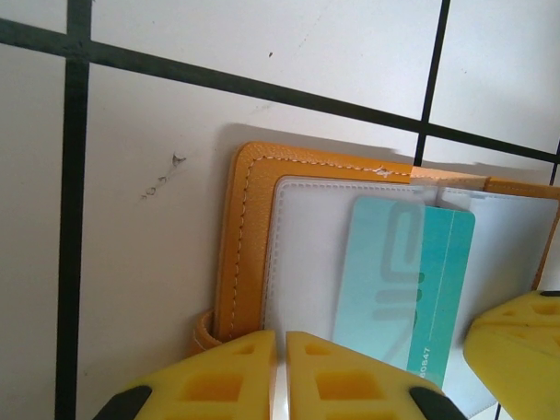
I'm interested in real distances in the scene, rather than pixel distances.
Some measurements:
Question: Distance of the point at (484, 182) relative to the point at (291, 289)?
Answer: Approximately 90 millimetres

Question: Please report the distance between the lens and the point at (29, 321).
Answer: Approximately 70 millimetres

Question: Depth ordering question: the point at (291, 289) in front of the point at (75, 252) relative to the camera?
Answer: No

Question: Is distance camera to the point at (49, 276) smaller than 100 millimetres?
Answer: Yes

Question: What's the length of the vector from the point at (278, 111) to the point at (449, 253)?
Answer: Approximately 75 millimetres

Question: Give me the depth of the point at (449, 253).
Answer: Approximately 120 millimetres

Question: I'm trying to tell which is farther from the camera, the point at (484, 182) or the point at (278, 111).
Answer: The point at (484, 182)

